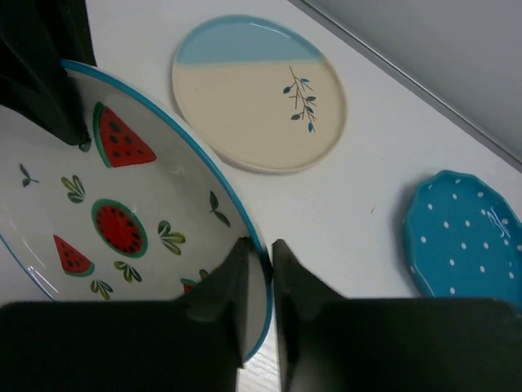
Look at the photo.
**Question:** Was the camera aimed too far right to have the watermelon-patterned plate at <129, 216> centred?
[A] no
[B] yes
**Answer:** [B] yes

**Question:** Reading the photo right to left like a line of Arabic text, do you come to the watermelon-patterned plate at <129, 216> after or before the photo's centre?
[A] after
[B] before
**Answer:** [A] after

